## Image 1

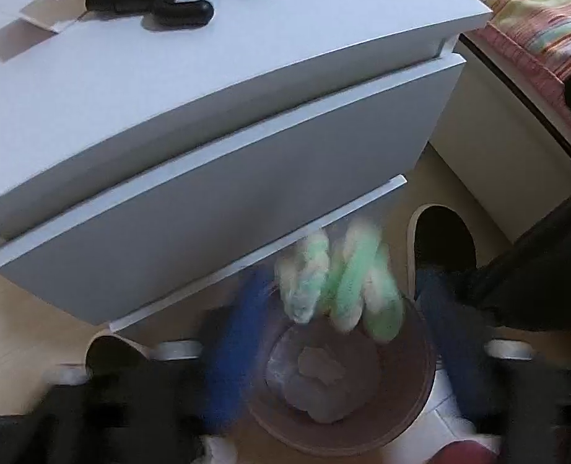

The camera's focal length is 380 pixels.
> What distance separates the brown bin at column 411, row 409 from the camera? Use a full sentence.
The range from the camera to the brown bin at column 411, row 409 is 345 mm.
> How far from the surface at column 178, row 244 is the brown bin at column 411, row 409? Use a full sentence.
As the crow flies, the brown bin at column 411, row 409 to the surface at column 178, row 244 is 277 mm.
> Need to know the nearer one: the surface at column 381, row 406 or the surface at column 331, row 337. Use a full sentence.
Of the surface at column 381, row 406 and the surface at column 331, row 337, the shallower in depth is the surface at column 381, row 406.
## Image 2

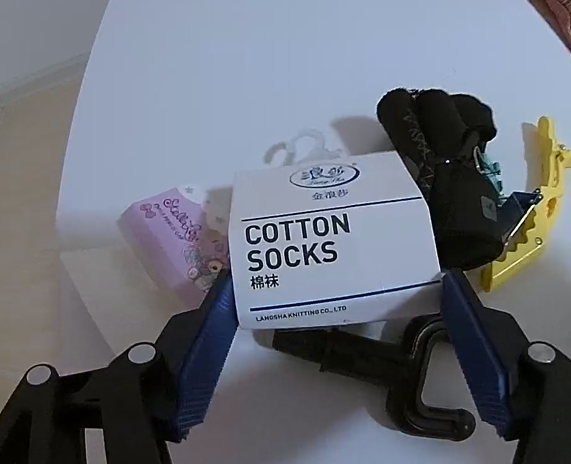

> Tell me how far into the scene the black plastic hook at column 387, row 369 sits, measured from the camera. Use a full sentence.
The black plastic hook at column 387, row 369 sits 129 mm from the camera.
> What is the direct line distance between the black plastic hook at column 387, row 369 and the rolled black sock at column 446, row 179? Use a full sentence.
A string stretched from the black plastic hook at column 387, row 369 to the rolled black sock at column 446, row 179 would measure 74 mm.
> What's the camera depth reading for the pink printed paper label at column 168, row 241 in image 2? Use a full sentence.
Seen from the camera, the pink printed paper label at column 168, row 241 in image 2 lies at a depth of 148 mm.
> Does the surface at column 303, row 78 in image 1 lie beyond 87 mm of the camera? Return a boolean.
true
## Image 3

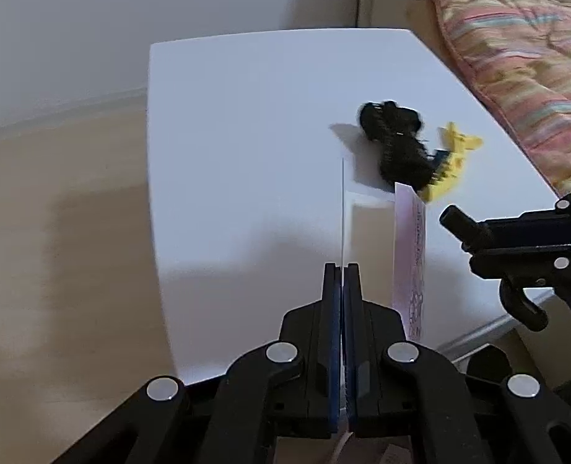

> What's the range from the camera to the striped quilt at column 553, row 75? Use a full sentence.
The striped quilt at column 553, row 75 appears at a camera distance of 504 mm.
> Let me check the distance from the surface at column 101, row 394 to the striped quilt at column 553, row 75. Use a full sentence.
Going straight from the surface at column 101, row 394 to the striped quilt at column 553, row 75 covers 1010 mm.
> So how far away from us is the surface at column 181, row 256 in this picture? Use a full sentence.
The surface at column 181, row 256 appears at a camera distance of 241 mm.
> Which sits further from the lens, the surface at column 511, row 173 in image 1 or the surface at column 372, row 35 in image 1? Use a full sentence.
As for the surface at column 372, row 35 in image 1 and the surface at column 511, row 173 in image 1, the farther away is the surface at column 511, row 173 in image 1.
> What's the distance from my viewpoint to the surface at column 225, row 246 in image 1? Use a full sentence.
From the lens, the surface at column 225, row 246 in image 1 is about 302 mm away.
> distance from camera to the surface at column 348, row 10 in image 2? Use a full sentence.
The image puts the surface at column 348, row 10 in image 2 at a depth of 220 mm.
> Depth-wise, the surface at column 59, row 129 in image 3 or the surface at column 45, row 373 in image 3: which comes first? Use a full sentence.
Between the surface at column 59, row 129 in image 3 and the surface at column 45, row 373 in image 3, the one more in the foreground is the surface at column 45, row 373 in image 3.
